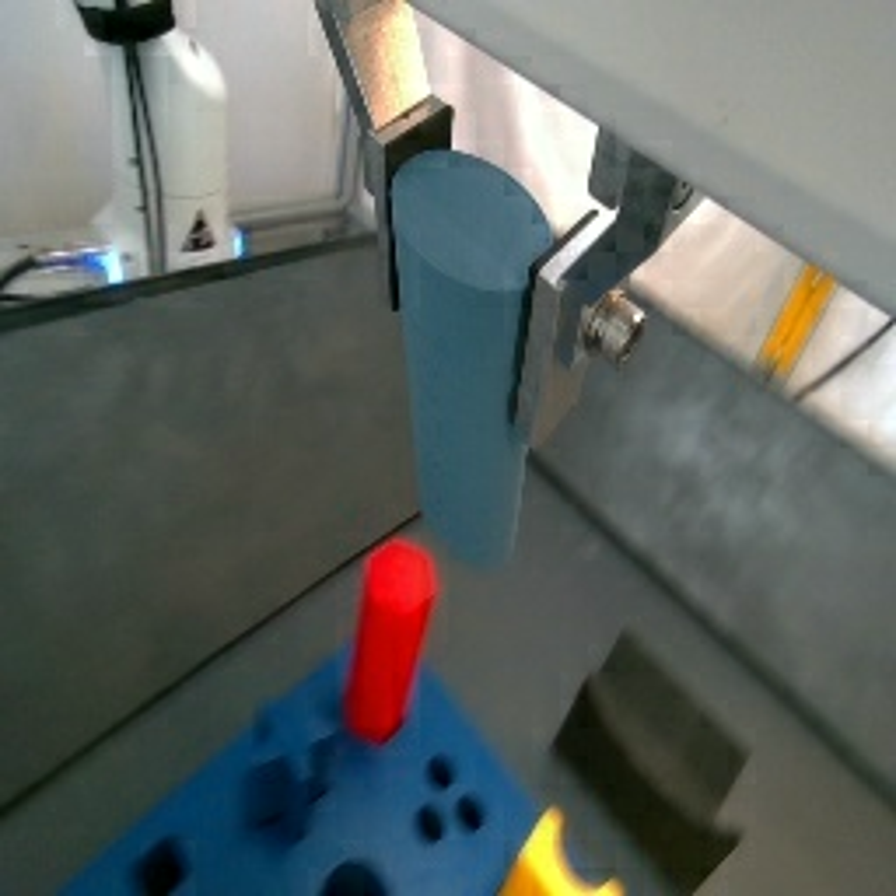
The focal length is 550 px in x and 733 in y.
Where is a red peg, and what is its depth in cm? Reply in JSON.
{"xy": [397, 642], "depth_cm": 31.2}
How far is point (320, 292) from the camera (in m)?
0.499
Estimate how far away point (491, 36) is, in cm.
8.0
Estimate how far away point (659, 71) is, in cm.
6.5
